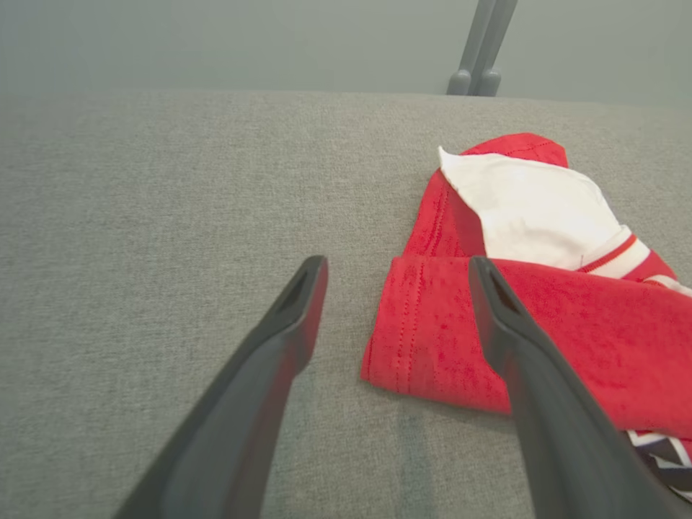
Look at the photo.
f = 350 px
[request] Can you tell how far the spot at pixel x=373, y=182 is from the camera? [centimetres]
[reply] 23.8 cm
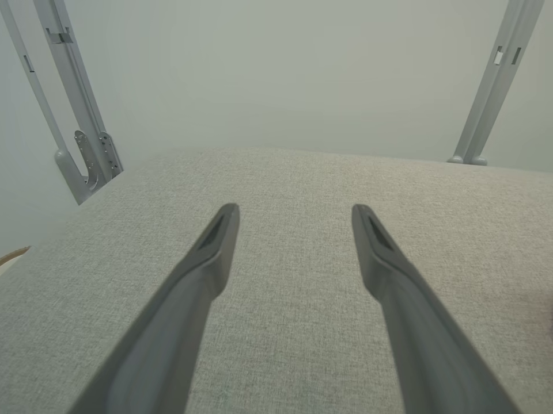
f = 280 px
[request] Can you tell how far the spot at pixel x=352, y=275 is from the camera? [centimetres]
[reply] 23.3 cm
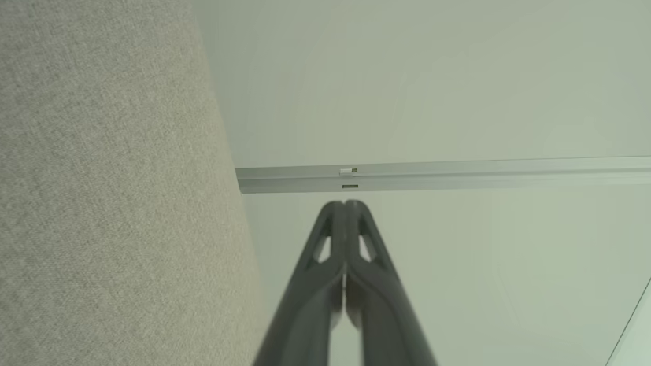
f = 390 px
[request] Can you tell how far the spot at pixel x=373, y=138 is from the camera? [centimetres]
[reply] 75.7 cm
